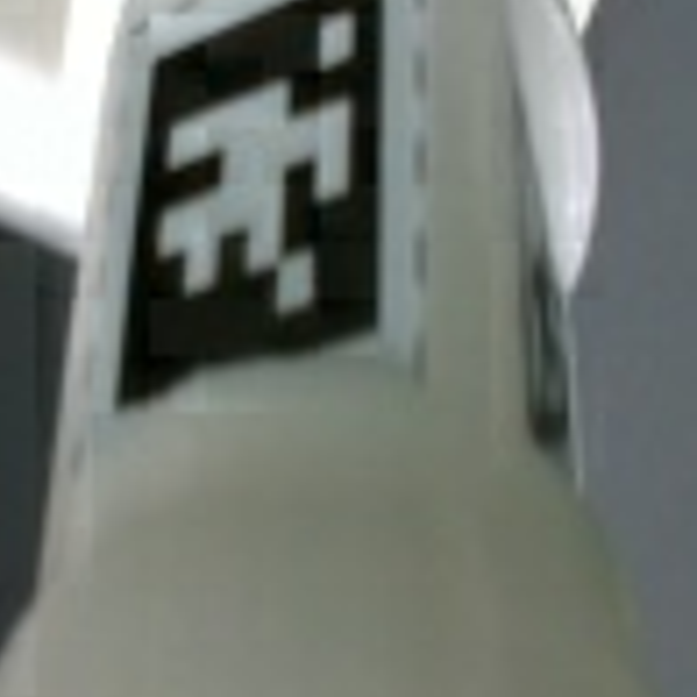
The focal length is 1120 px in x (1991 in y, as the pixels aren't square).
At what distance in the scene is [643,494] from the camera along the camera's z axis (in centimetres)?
29.9

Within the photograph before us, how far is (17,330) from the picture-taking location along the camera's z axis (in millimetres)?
263

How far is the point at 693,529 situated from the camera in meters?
0.30

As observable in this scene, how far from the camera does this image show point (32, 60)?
0.21 m

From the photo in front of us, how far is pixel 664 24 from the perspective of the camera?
0.817 ft

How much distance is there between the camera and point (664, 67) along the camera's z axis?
0.25m

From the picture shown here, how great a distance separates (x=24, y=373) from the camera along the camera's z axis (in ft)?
0.88
